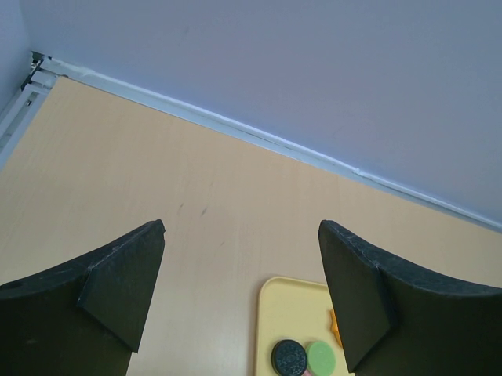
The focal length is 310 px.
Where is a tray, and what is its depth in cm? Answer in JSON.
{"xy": [286, 313], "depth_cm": 42.7}
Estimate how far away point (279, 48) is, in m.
0.439
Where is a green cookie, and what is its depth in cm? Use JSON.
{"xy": [321, 358], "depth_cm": 40.8}
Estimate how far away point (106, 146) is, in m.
0.434
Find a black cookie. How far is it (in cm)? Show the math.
Pixel: (288, 358)
Edge pixels: (271, 357), (307, 357)
Span in pixels = 307 − 271 = 36 px
Actual span ≈ 4.8 cm
Distance = focal length × actual span ÷ span in pixels = 310 × 4.8 ÷ 36 = 41.3 cm
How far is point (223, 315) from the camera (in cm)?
39.3
